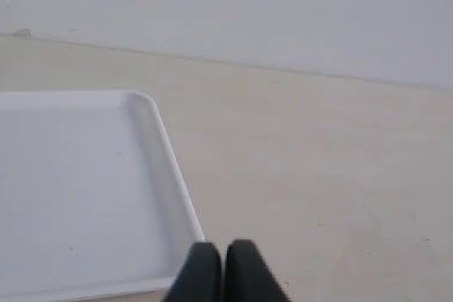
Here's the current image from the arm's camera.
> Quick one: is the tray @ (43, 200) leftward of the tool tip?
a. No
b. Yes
b. Yes
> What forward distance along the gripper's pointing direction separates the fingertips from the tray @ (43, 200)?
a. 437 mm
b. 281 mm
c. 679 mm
b. 281 mm
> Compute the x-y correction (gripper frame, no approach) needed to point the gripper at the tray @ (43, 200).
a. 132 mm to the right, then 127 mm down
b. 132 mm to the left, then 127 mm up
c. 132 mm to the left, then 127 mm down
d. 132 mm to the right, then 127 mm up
c. 132 mm to the left, then 127 mm down
